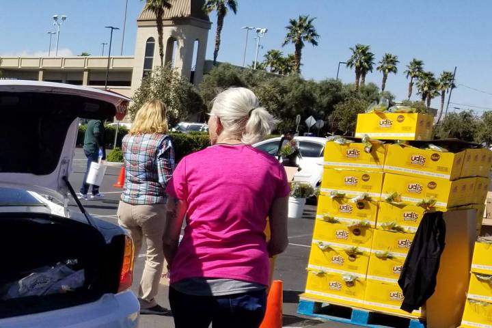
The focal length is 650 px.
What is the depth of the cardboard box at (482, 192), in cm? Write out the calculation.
Edges: (484, 177), (479, 204)
Physical size ≈ 27.7 cm
Size in pixels = sqrt((484 - 479)^2 + (204 - 177)^2) = 27 px
Distance = focal length * physical size / size in pixels = 650 * 27.7 / 27 = 666.9 cm
